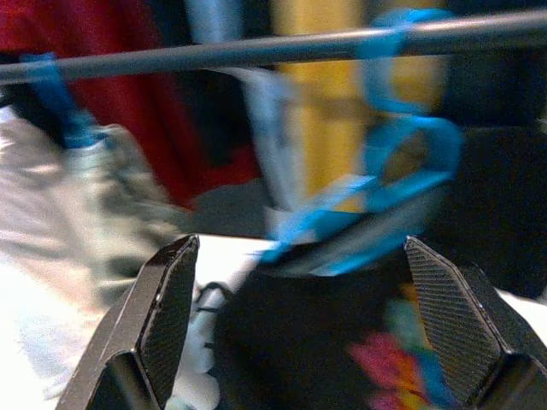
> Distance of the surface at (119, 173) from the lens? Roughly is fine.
35 centimetres
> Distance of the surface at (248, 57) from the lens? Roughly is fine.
25 centimetres
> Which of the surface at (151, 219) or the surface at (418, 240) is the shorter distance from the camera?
The surface at (418, 240)
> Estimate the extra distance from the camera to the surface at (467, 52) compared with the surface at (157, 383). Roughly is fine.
13 centimetres
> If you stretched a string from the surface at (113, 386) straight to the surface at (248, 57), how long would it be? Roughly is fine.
23 centimetres
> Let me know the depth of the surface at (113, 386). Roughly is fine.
7 centimetres
